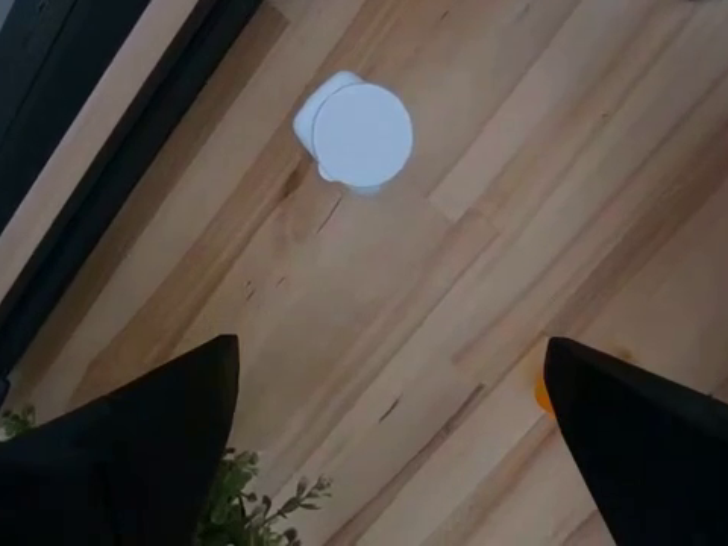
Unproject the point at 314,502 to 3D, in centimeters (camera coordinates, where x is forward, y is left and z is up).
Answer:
(33.3, 3.4, -15.7)

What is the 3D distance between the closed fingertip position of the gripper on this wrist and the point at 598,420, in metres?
0.040

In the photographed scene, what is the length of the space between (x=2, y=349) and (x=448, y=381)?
0.847 ft

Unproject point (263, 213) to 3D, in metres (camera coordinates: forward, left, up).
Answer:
(0.273, 0.056, 0.033)

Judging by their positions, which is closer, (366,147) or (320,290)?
(366,147)

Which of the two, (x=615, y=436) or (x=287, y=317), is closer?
(x=615, y=436)

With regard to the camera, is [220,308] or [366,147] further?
[220,308]

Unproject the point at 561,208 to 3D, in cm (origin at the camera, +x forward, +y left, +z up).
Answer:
(29.5, -11.8, 3.9)

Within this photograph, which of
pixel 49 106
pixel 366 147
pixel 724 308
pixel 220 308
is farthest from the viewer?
pixel 49 106

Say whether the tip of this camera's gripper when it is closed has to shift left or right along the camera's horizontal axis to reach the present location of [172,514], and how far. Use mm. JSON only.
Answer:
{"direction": "left", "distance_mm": 38}

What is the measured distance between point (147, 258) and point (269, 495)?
17.6cm

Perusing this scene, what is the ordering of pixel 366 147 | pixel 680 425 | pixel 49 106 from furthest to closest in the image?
1. pixel 49 106
2. pixel 366 147
3. pixel 680 425

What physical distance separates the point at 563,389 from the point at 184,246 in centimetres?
22.5

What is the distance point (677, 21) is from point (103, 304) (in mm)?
358

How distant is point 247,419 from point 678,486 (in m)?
0.272

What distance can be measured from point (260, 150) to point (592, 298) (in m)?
0.224

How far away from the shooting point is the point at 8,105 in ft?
1.710

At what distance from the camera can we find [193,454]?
0.263 feet

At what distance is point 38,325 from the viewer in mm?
264

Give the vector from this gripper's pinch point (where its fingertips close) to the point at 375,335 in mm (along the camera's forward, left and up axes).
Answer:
(194, 2, -19)

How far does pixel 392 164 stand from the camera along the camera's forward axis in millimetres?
192

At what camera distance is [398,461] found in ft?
1.089

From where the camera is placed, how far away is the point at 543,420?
0.338 m

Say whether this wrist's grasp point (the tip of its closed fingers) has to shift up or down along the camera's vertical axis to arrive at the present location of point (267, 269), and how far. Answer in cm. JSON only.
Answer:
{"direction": "up", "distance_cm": 2.2}

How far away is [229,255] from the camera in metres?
0.277

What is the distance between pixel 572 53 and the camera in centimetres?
27.1

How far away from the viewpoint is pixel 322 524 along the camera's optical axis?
339 millimetres
